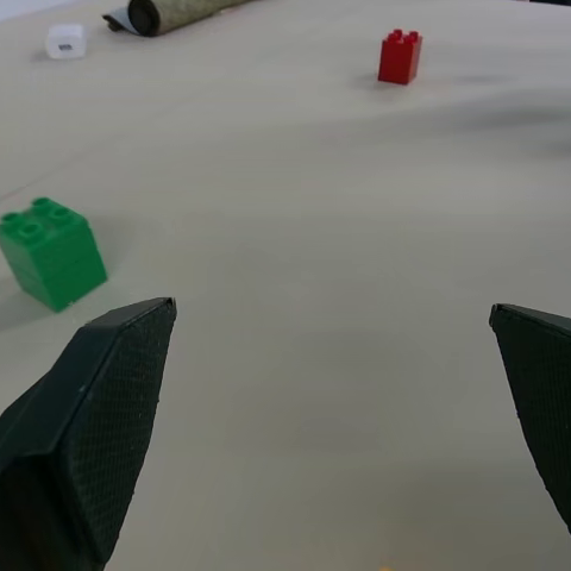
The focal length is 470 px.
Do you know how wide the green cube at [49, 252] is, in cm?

About 4.4 centimeters.

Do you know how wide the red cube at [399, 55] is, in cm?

About 3.4 centimeters.

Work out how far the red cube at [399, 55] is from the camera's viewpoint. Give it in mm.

About 429 millimeters.

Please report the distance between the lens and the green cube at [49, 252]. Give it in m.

Roughly 0.207 meters from the viewpoint.

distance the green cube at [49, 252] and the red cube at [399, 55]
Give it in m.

Approximately 0.359 meters.

